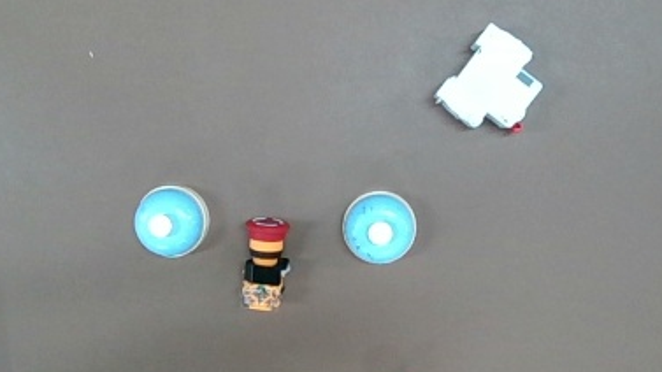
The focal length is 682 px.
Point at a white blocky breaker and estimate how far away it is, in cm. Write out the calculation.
Position in the image: (491, 77)
Edges: (465, 126), (526, 46)
Size in the image = √((526 - 465)² + (126 - 46)²) = 101 px
True size ≈ 8.0 cm
Depth = focal length · true size / size in the image = 682 · 8.0 / 101 = 54.0 cm
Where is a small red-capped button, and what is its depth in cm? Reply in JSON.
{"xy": [263, 259], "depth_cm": 58.6}
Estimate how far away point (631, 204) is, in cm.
59.1
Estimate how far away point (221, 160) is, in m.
0.60
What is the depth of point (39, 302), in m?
0.62
